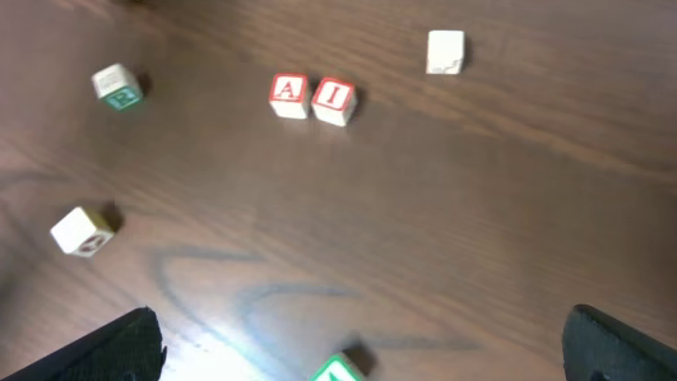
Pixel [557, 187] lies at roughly 35 cm from the camera.
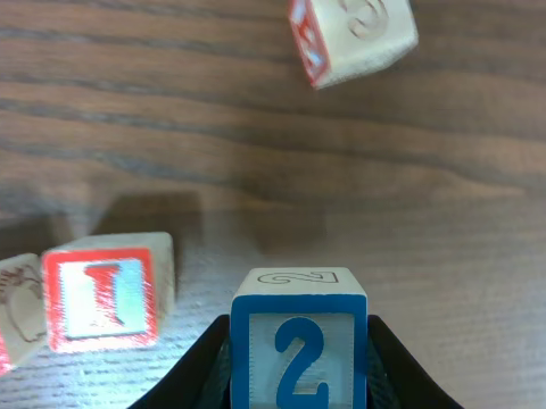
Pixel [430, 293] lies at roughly 15 cm from the camera.
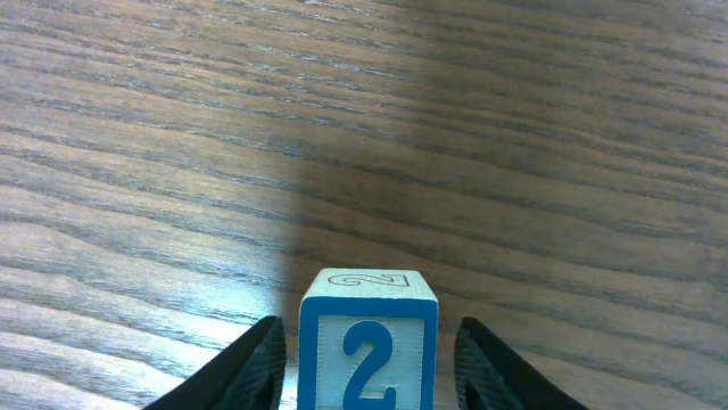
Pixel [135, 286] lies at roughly 11 cm from the camera.
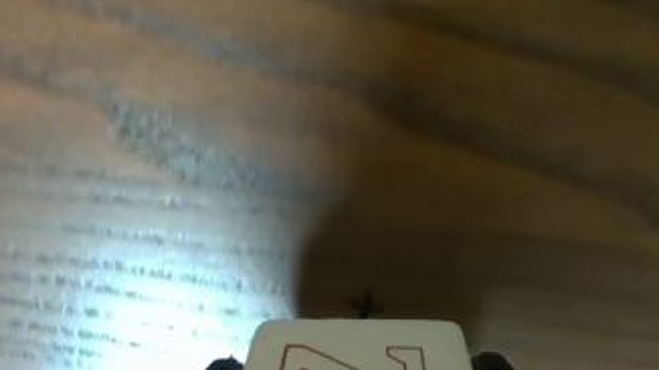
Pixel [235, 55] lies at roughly 11 cm from the camera.
